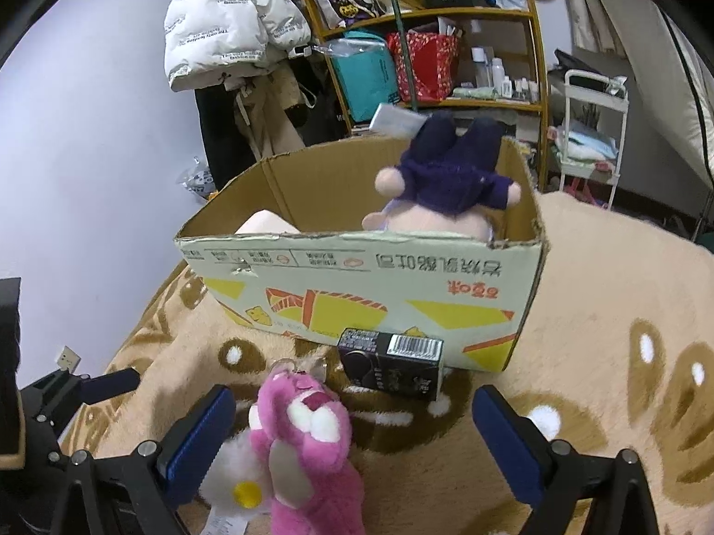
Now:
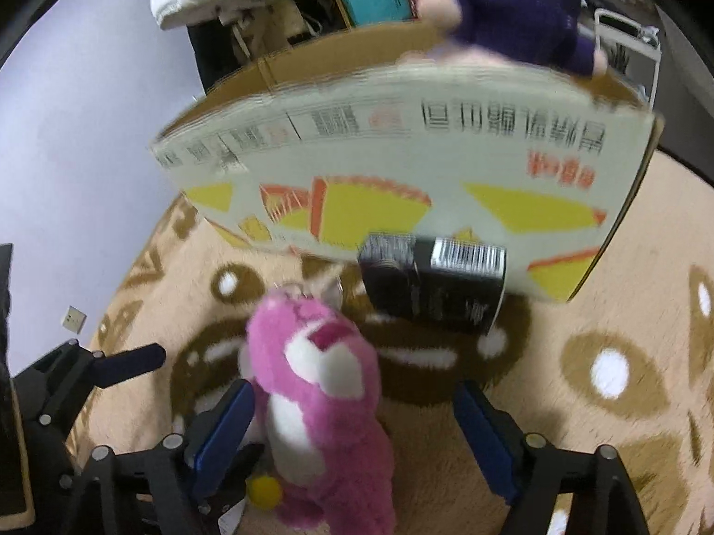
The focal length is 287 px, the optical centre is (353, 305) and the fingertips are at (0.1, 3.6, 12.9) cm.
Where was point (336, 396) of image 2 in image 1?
[319, 439]
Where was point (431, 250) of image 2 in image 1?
[388, 343]
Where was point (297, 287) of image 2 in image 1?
[292, 363]
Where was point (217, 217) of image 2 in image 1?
[228, 302]
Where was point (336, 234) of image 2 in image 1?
[322, 326]
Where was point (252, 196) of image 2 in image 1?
[259, 293]
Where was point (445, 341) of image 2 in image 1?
[404, 405]
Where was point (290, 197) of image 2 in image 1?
[289, 299]
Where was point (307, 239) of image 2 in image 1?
[300, 327]
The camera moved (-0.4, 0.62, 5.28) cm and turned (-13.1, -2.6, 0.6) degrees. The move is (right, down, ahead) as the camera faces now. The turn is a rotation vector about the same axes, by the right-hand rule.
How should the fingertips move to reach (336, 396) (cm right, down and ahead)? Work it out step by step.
In image 1: (319, 439)
Lens distortion: too large to triangulate
Estimated depth ≈ 9.0 cm
Right of the camera ≈ -0.6 cm
Down from the camera ≈ 3.0 cm
Offset = (right, down, depth) - fingertips = (-0.6, 3.0, 9.0) - (0.1, 3.6, 12.9) = (-0.7, -0.6, -3.9) cm
If I closed now, would that point be between the fingertips? maybe
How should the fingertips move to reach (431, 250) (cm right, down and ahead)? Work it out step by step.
In image 1: (388, 343)
Lens distortion: small
Corrected for the turn = (388, 343) rotated by (13.1, 2.6, -0.6) degrees = (401, 277)
Parallax in x = 401 - 431 = -30 px
Pixels from centre = 401 - 353 = 48 px
Depth = (focal length * move right - pixels from centre * move ahead) / parallax = (287 * (-0.4) - 48 * 5.28) / (-30) = (-114.8 - 253.44) / (-30) = -368.24 / (-30) = 12.3 cm
Right of the camera ≈ 3.5 cm
Down from the camera ≈ -2.5 cm
Offset = (right, down, depth) - fingertips = (3.5, -2.5, 12.3) - (0.1, 3.6, 12.9) = (3.4, -6.1, -0.6) cm
If I closed now, would that point be between the fingertips? no
